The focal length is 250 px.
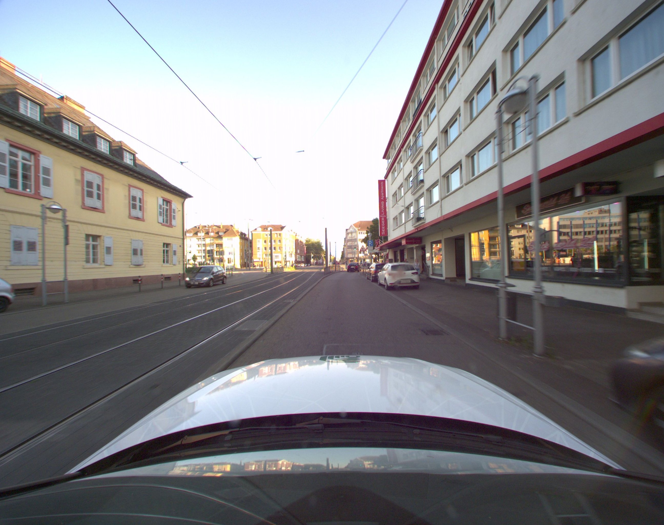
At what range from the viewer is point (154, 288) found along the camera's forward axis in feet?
58.2

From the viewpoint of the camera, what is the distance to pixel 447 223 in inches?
532

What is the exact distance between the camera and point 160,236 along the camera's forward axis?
74.5 ft

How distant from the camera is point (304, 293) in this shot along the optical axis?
11893mm

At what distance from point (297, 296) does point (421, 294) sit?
17.8ft

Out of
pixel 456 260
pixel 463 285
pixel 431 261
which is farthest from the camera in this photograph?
pixel 431 261

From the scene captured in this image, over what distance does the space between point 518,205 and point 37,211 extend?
76.4 ft

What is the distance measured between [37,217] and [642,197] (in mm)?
24655

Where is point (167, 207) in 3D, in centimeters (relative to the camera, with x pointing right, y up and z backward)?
(-1636, 516, -2409)

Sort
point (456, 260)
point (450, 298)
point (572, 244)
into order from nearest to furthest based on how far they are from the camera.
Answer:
point (572, 244) → point (450, 298) → point (456, 260)

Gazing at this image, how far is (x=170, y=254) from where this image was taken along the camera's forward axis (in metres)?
24.1

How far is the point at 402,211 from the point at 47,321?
25749 mm

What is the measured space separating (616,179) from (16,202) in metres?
24.0

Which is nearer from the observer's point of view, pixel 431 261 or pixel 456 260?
pixel 456 260

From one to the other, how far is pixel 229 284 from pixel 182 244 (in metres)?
9.99

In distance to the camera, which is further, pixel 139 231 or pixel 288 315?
pixel 139 231

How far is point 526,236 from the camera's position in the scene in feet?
29.2

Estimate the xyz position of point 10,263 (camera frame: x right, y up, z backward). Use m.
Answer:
(-16.25, -0.11, -12.37)

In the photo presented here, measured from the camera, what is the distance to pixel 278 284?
17.2 m

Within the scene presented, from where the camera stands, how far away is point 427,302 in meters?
8.93

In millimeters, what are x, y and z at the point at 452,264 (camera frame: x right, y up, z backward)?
(7336, -244, -15789)

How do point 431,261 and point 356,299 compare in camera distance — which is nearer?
point 356,299

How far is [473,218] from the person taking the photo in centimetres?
1207
